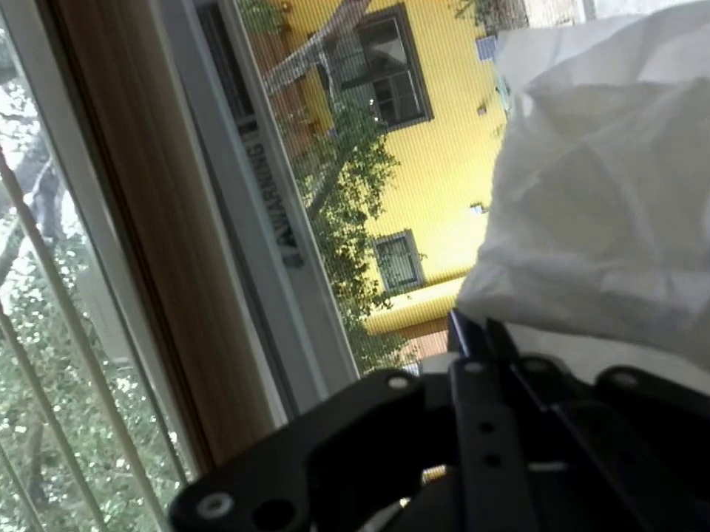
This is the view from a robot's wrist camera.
I need the actual distance from the spot at (644, 385) to the spot at (342, 412), not the on-screen one. Answer in inches.
=> About 2.4 in.
Depth check: which is nearer the camera, the spot at (285, 338) or the spot at (644, 385)?
=> The spot at (644, 385).
Give me the depth of the spot at (701, 414). Answer in inches.
=> About 3.8 in.
The spot at (285, 338) is how far from the spot at (294, 319)? Answer in inches.
=> About 0.3 in.
depth check: the spot at (342, 412) vs the spot at (294, 319), which is farther
=> The spot at (294, 319).
Which object, the spot at (484, 372) or the spot at (225, 58), has more distance to the camera?
=> The spot at (225, 58).
What distance separates the spot at (701, 414) from the spot at (225, 58)? Answer in inches.
=> About 7.5 in.
